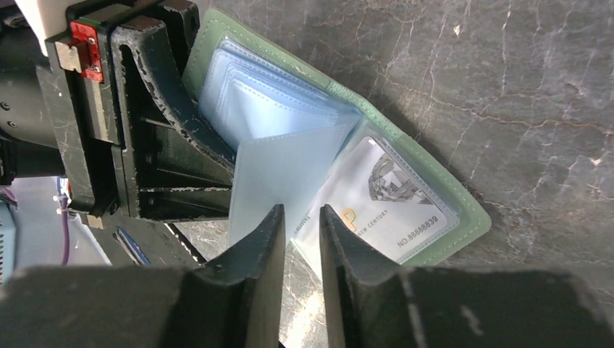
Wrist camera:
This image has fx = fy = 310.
> Please estimate how far the green cover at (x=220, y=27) lies ahead of the gripper tips along its pointing axis.
5 centimetres
> how far left or right do the fingers have to go to be in line with the green cover
left: 3 centimetres
